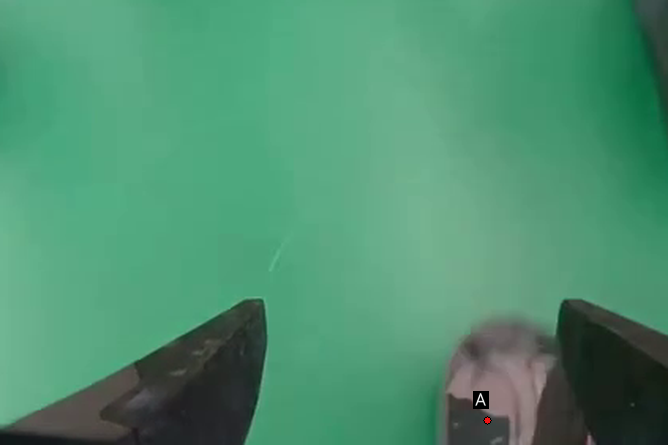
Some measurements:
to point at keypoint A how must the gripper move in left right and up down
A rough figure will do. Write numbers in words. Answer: right five centimetres / down eleven centimetres
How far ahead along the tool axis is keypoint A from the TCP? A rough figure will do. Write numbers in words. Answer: ten centimetres
